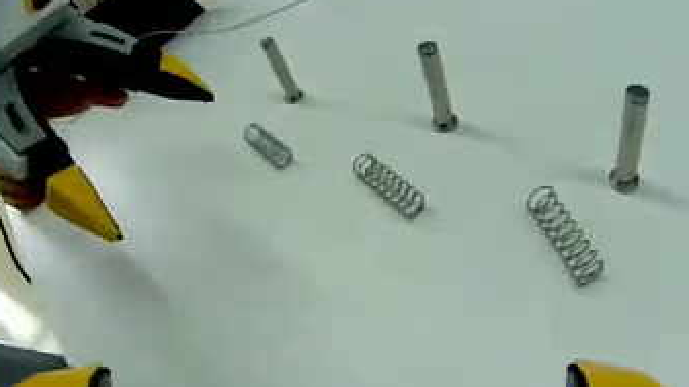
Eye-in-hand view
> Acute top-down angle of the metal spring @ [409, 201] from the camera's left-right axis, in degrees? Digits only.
59
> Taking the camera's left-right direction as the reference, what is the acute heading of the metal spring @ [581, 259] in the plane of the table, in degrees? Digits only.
83
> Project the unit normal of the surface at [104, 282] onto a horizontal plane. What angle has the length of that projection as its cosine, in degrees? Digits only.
90
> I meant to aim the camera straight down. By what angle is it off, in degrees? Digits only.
47
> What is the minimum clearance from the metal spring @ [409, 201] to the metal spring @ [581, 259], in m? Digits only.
0.054
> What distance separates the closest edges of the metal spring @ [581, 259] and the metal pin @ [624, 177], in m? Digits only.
0.030
